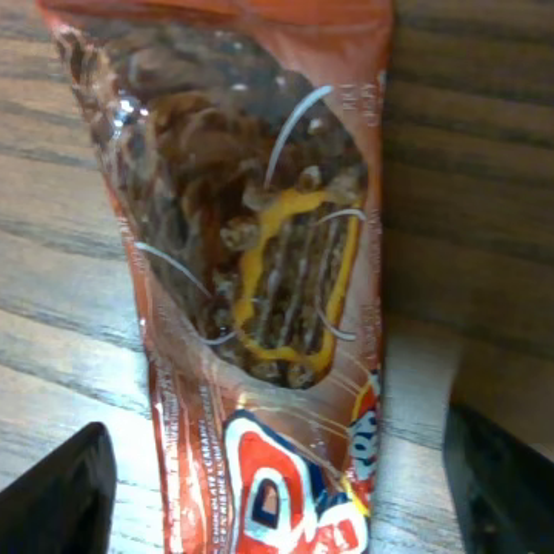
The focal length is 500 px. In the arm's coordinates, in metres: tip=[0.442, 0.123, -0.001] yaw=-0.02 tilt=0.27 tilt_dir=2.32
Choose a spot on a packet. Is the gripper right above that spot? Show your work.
Packet: pixel (230, 90)
Going straight down, the gripper lands at: (263, 458)
Error right in the picture: about -0.001 m
Error up in the picture: about 0.064 m
Picture right, in the arm's axes = (cos(yaw), sin(yaw)) = (cos(-0.02), sin(-0.02)) = (1.000, -0.020)
Picture up, in the arm's axes = (-sin(yaw), cos(yaw)) = (0.020, 1.000)
Move = error right * picture right + error up * picture up = -0.001 * (1.000, -0.020) + 0.064 * (0.020, 1.000) = (0.000, 0.064) m
Goal = tip + move = (0.442, 0.123) + (0.000, 0.064) = (0.442, 0.187) m
Distance to move = sqrt(0.000^2 + 0.064^2) = 0.064 m
Lined up (within 0.02 m)? 0.064 >= 0.02, so no
